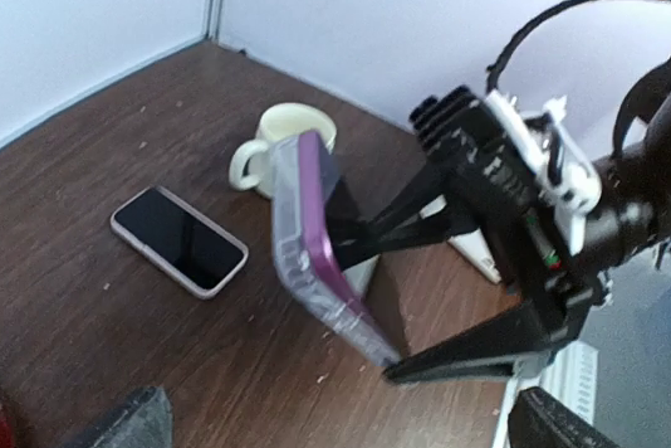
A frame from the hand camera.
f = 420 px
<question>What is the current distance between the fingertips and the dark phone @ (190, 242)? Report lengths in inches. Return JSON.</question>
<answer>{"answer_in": 14.7}</answer>
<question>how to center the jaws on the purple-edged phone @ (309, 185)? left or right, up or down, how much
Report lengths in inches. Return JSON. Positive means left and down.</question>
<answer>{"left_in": 0.5, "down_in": -1.1}</answer>
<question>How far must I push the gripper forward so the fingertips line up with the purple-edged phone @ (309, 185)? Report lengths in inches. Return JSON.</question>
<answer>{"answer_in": 3.1}</answer>
